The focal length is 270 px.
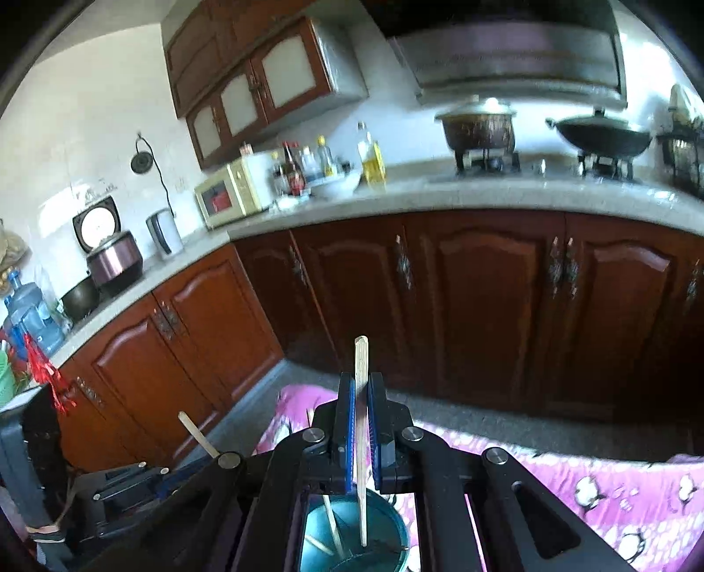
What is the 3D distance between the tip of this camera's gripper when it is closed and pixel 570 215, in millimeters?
589

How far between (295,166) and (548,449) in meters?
1.485

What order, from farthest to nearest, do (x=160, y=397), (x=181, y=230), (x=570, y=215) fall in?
(x=181, y=230) → (x=160, y=397) → (x=570, y=215)

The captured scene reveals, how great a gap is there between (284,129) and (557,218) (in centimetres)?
135.1

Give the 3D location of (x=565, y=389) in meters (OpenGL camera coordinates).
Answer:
(0.660, -0.239, -0.635)

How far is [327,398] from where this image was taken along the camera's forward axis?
0.426 m

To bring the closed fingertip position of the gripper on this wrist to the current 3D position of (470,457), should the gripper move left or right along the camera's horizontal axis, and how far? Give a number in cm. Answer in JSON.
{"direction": "right", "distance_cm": 3.6}

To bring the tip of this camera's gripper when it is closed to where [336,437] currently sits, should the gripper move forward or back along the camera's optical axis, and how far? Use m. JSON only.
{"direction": "back", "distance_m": 0.048}

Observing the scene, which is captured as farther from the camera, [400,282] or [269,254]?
[269,254]

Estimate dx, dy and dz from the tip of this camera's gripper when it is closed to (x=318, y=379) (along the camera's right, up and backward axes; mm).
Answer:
(-178, -294, -1174)

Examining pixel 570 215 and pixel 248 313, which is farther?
pixel 248 313

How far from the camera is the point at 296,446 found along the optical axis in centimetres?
7.5

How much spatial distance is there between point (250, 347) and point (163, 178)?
1.143 meters

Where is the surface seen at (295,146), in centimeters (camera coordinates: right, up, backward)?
(-27.0, 76.2, -105.8)

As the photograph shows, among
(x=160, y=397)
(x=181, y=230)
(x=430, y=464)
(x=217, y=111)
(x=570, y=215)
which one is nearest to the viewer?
(x=430, y=464)

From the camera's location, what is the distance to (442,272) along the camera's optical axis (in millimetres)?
678

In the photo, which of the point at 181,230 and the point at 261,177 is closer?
the point at 261,177

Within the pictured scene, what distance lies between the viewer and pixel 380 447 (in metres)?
0.077

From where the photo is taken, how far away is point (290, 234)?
879 millimetres

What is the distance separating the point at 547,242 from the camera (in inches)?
18.89

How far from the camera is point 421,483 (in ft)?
0.204

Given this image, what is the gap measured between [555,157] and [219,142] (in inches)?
63.47

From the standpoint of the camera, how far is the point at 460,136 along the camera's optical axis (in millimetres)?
594

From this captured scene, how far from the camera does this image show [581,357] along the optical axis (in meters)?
0.555

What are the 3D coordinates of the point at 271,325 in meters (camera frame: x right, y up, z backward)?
(-0.418, -0.065, -1.326)

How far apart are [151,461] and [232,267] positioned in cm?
96.2

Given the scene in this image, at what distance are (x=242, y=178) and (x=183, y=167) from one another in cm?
59.4
